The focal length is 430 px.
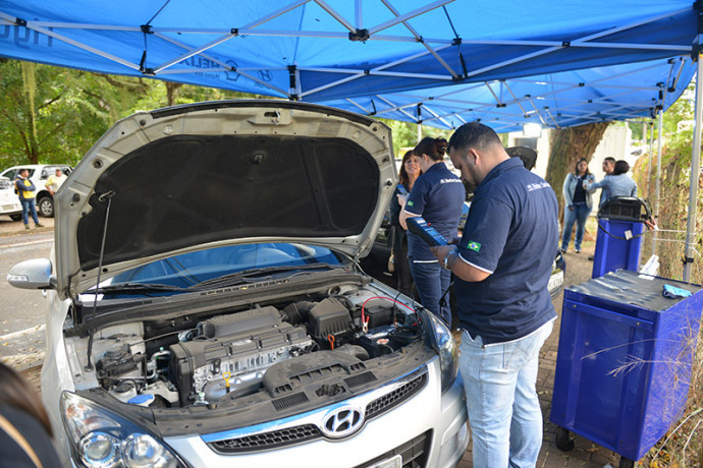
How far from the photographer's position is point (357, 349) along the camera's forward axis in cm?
250

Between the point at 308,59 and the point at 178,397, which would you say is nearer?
the point at 178,397

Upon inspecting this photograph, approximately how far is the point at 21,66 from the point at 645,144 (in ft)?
74.5

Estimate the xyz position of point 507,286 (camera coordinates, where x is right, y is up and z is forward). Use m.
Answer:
(0.76, -0.25, 2.11)

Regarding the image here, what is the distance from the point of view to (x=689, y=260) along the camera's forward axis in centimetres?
349

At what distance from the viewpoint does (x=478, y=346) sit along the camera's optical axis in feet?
7.16

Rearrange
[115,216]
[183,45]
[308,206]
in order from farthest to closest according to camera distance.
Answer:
[183,45] > [308,206] > [115,216]

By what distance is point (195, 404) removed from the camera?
197cm

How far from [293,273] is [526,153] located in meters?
4.34

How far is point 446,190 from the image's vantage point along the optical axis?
3.96 metres

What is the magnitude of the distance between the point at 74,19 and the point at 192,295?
12.4ft

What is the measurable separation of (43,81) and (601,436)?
19029 mm

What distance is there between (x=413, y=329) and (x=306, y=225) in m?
1.13

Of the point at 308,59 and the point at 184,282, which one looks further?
the point at 308,59

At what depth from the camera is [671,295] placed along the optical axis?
2.63 metres

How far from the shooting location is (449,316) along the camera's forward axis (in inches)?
171

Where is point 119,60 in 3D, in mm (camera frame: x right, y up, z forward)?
(-2685, 2012, 5035)

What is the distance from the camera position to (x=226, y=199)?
111 inches

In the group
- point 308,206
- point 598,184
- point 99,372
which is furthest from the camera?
point 598,184

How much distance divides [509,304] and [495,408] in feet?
1.76

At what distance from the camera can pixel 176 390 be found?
85.7 inches

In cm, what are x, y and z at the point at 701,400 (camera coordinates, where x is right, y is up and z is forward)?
(232, -110, 288)
